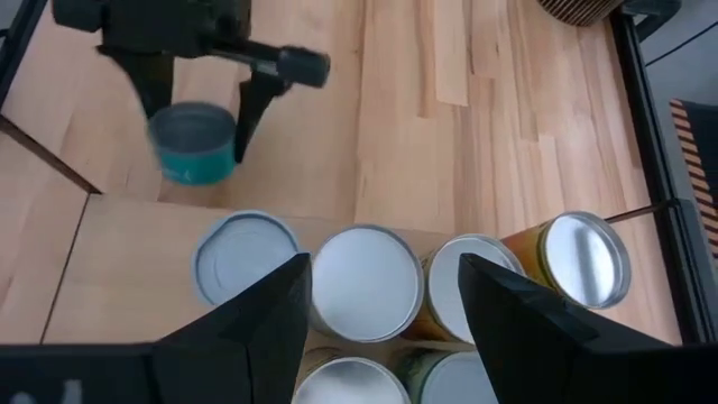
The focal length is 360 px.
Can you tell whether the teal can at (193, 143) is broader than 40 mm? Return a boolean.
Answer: True
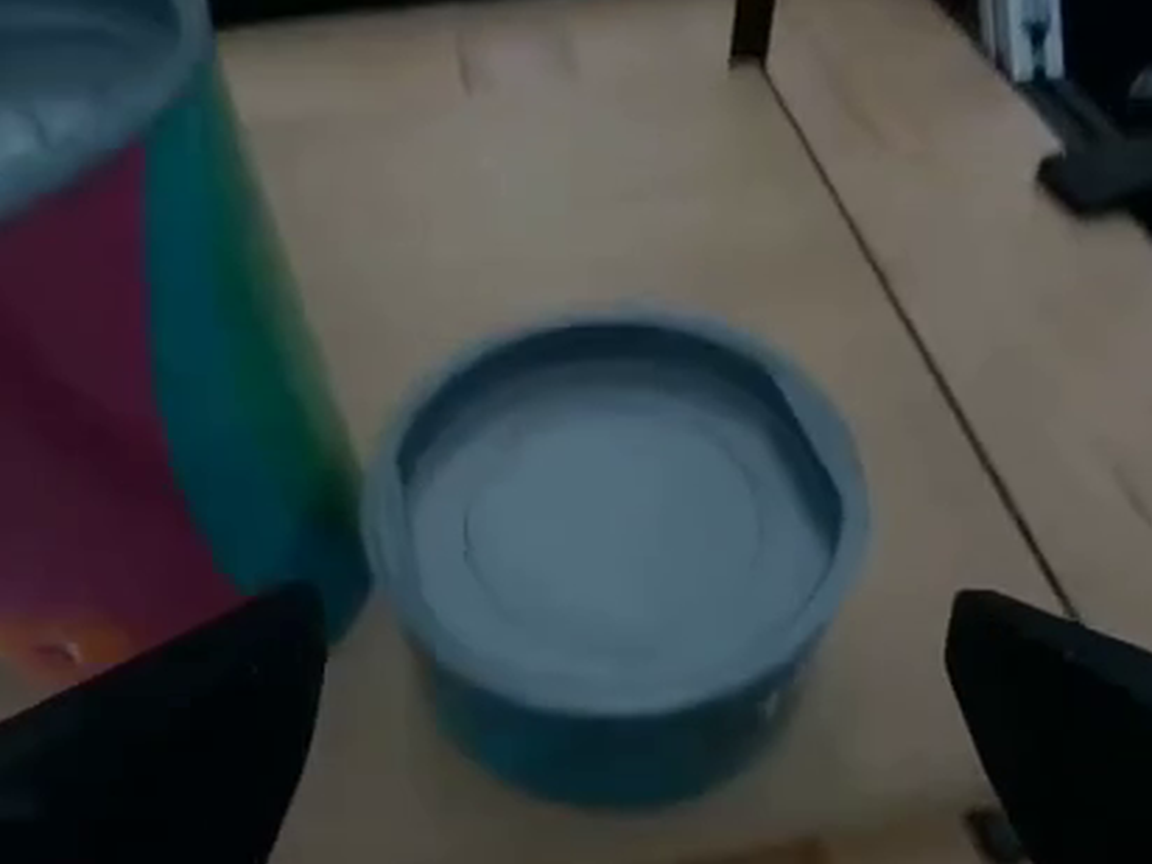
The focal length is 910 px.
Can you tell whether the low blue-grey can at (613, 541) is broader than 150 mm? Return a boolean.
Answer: False
